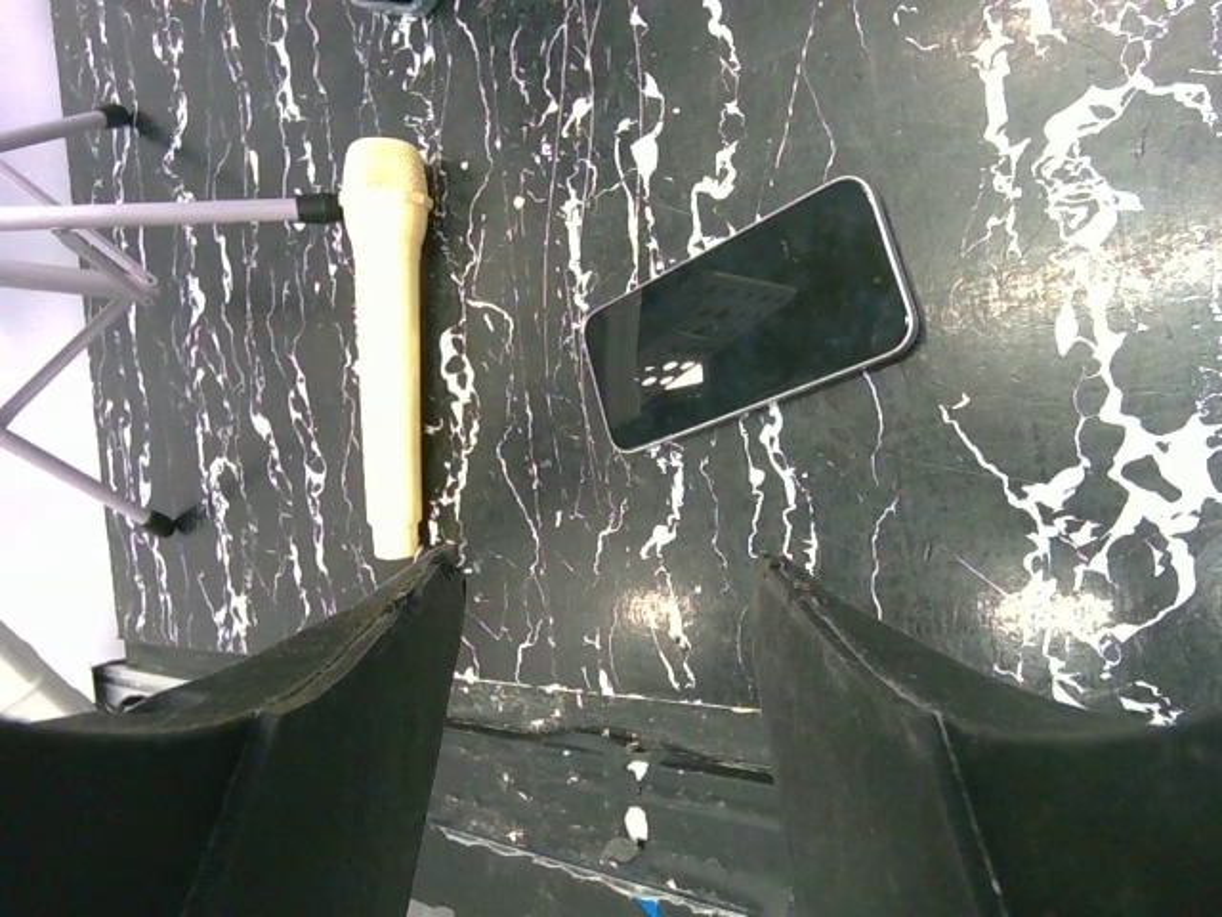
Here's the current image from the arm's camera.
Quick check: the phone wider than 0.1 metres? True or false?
False
